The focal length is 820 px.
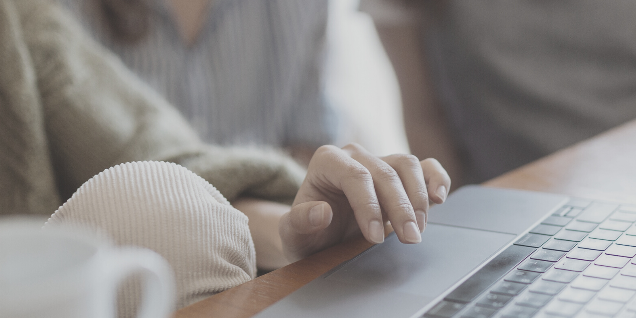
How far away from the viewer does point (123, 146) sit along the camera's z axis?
0.78m

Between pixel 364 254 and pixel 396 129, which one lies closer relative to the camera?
pixel 364 254

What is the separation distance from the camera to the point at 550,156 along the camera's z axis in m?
0.80

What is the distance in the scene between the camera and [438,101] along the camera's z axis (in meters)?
1.44

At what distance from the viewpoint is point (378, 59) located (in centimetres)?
252

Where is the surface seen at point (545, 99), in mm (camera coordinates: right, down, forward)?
(362, -94, 1272)

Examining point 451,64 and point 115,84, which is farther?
point 451,64

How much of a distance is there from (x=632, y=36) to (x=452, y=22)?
29 cm

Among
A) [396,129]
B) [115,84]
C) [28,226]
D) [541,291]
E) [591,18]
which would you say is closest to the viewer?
[28,226]

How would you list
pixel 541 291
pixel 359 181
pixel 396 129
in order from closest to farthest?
pixel 541 291 < pixel 359 181 < pixel 396 129

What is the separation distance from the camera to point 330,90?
1388mm

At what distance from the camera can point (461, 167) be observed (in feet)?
4.76

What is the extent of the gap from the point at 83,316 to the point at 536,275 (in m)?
0.30

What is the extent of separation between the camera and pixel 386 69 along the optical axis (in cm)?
250

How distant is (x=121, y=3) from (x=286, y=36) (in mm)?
275

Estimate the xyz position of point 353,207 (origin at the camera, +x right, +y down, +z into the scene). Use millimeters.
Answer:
(23, 31, 524)

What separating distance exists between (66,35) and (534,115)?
757mm

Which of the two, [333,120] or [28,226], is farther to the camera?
[333,120]

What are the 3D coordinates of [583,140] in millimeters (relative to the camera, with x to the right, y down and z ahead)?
(399, -27, 1202)

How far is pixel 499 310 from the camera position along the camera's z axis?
16.7 inches

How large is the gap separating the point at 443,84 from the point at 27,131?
79cm

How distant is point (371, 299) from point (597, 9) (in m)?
0.96

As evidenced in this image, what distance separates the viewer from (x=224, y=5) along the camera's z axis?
1240mm
